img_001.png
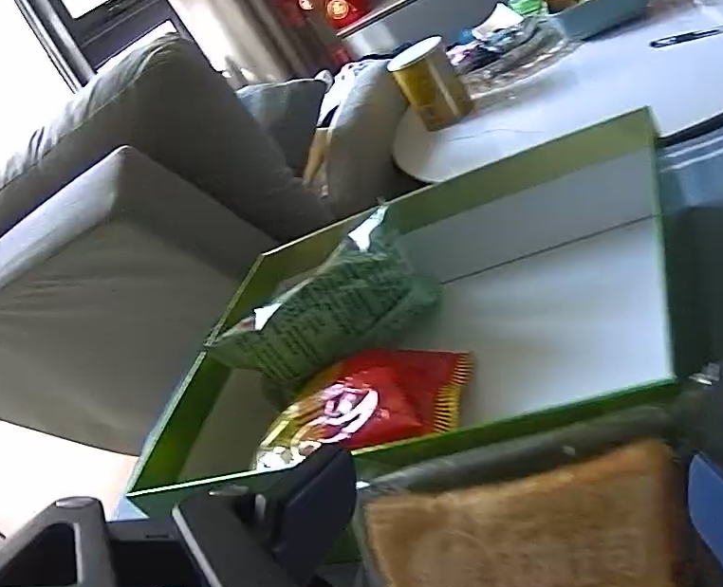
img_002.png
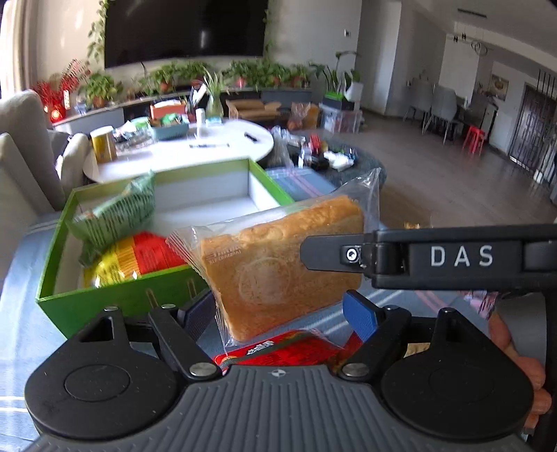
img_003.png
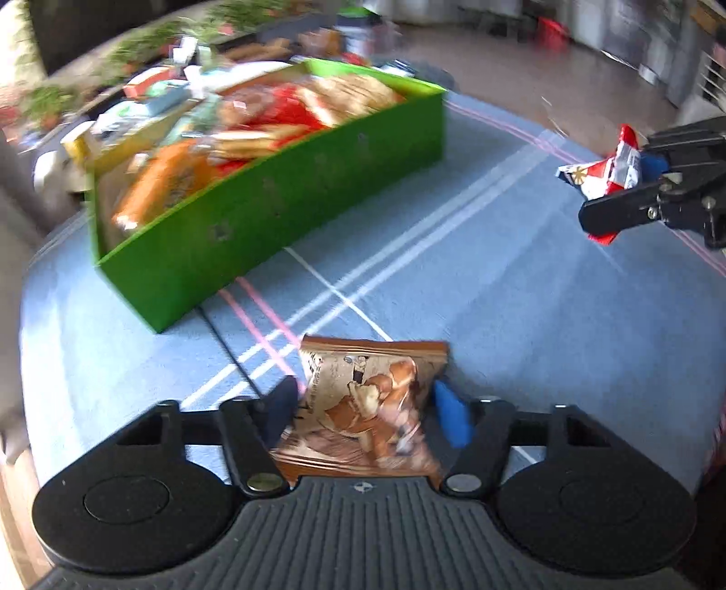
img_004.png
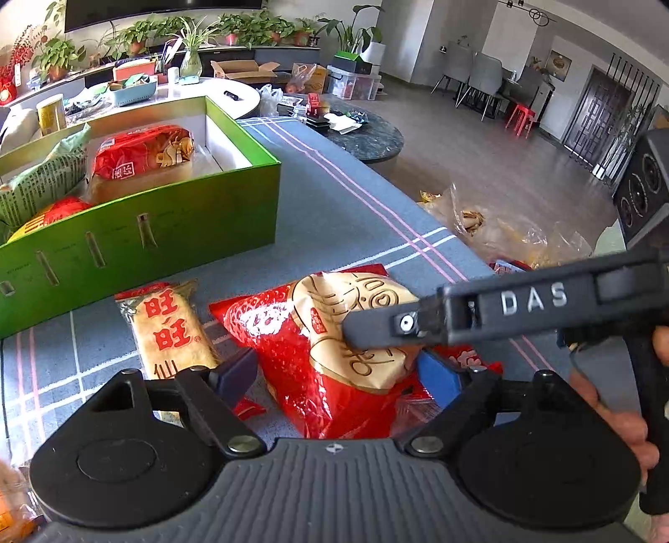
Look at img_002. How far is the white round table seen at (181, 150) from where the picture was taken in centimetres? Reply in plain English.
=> The white round table seen at (181, 150) sits 83.7 cm from the camera.
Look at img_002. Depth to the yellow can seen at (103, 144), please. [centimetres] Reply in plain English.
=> The camera is separated from the yellow can seen at (103, 144) by 70.9 cm.
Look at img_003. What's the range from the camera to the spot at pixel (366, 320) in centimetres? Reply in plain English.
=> The depth of the spot at pixel (366, 320) is 18.8 cm.
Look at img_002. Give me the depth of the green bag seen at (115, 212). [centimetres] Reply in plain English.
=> As far as I can tell, the green bag seen at (115, 212) is 24.8 cm from the camera.
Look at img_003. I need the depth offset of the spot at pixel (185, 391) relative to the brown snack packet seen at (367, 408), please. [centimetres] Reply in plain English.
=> The difference in camera distance, the spot at pixel (185, 391) minus the brown snack packet seen at (367, 408), is 3.5 cm.
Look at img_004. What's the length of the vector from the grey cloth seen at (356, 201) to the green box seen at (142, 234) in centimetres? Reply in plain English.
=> Taking depth into account, the grey cloth seen at (356, 201) and the green box seen at (142, 234) are 19.9 cm apart.
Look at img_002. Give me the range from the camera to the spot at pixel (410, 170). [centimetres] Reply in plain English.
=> The camera sees the spot at pixel (410, 170) at a depth of 216.3 cm.
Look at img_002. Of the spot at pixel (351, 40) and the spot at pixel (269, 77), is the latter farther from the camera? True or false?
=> false
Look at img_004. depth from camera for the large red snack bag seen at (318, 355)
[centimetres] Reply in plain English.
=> The depth of the large red snack bag seen at (318, 355) is 12.0 cm.
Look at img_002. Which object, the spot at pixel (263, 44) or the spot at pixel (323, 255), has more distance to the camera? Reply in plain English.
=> From the camera's viewpoint, the farther of the spot at pixel (263, 44) and the spot at pixel (323, 255) is the spot at pixel (263, 44).
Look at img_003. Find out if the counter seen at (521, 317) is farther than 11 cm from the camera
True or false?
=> true
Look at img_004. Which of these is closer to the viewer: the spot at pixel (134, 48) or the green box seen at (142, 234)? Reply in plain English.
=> Comparing the spot at pixel (134, 48) with the green box seen at (142, 234), the nearer to the camera is the green box seen at (142, 234).
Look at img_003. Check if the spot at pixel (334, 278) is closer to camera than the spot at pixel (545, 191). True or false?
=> true
